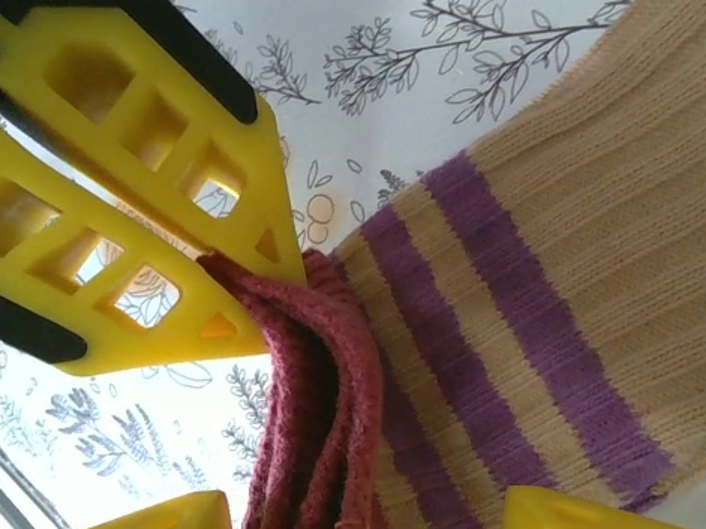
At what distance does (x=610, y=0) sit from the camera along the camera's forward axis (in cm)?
12.3

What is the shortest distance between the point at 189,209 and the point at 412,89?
75 mm

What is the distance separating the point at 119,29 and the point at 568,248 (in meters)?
0.087

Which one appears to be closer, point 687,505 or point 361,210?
point 687,505

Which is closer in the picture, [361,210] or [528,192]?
[528,192]

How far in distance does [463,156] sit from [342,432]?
66 millimetres

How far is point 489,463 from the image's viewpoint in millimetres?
118

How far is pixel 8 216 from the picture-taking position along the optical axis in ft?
0.284

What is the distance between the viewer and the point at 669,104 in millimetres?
107

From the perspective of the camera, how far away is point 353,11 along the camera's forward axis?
0.522 ft

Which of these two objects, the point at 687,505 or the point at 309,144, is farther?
the point at 309,144

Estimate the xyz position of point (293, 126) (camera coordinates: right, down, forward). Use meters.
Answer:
(-0.017, -0.039, 0.168)

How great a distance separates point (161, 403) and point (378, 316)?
95 millimetres

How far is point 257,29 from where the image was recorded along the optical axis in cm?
17.8

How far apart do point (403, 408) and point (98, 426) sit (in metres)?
0.133

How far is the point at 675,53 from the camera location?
0.107 m

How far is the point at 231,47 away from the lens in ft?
0.601

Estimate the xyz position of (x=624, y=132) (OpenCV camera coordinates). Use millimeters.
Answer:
(51, -25, 110)

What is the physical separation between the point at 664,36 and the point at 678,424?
71mm

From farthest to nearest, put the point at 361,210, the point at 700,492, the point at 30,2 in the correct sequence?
1. the point at 361,210
2. the point at 700,492
3. the point at 30,2

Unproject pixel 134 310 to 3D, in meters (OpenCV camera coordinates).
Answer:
(-0.075, 0.016, 0.200)

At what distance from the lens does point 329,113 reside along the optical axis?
161 mm

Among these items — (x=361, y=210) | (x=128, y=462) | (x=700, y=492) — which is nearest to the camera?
(x=700, y=492)
